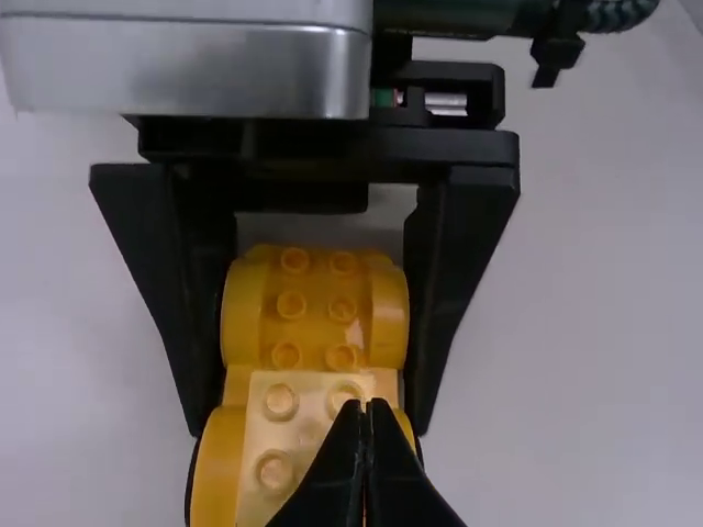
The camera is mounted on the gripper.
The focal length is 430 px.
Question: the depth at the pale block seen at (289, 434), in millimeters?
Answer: 102 mm.

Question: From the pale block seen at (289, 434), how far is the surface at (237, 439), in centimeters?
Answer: 1.3 cm.

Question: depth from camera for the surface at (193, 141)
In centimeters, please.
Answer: 9.9 cm.

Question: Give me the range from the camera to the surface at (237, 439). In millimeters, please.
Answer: 103 mm.

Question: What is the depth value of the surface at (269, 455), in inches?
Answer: 3.9 in.

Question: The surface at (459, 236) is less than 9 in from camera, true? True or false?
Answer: True.

